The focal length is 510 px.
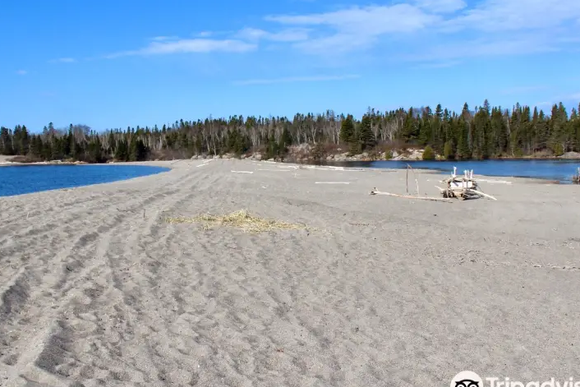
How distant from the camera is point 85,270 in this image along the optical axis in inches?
344

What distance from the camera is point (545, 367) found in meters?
6.10

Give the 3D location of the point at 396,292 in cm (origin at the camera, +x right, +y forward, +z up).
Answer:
(181, 882, -169)

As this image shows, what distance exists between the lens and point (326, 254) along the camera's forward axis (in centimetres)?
1159

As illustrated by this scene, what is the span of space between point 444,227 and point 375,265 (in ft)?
23.4

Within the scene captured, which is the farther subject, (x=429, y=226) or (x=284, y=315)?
(x=429, y=226)

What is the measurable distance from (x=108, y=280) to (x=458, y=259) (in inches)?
303

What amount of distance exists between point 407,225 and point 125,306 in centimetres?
1144

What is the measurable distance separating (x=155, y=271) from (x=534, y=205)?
19.8m

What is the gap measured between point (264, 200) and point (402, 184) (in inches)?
667

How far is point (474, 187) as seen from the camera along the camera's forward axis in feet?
91.1

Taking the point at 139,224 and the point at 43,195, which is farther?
the point at 43,195

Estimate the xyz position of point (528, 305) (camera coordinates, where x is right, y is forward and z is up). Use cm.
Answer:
(388, 853, -182)

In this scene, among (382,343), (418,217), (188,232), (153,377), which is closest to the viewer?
(153,377)

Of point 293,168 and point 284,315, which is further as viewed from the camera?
point 293,168

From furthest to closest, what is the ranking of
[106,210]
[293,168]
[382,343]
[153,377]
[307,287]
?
[293,168] > [106,210] > [307,287] > [382,343] > [153,377]

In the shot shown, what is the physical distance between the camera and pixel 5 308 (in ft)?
21.5

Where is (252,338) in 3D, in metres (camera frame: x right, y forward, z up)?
(-0.47, 6.36, -1.81)

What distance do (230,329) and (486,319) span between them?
12.6ft

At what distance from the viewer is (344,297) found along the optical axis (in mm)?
8376

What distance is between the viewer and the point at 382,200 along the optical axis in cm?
2480

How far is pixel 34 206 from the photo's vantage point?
16700 millimetres

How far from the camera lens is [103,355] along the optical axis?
17.9ft
